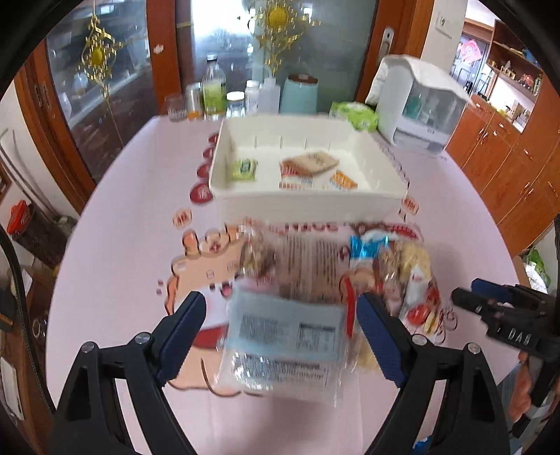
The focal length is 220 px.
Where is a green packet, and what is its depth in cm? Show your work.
Location: (245, 170)
Edge pixels: (232, 169), (255, 169)
Size in the image = 255 - 232 = 23 px
Physical size: about 4.5 cm
Depth = focal length * physical size / size in the image = 220 * 4.5 / 23 = 43.0 cm
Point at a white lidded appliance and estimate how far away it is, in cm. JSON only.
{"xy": [420, 109], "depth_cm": 44.3}
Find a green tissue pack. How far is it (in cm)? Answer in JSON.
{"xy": [355, 114], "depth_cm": 53.1}
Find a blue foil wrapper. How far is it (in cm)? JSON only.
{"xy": [368, 247], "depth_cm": 31.0}
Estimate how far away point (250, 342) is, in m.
0.22
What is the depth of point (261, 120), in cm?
41.4
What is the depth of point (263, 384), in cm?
19.5
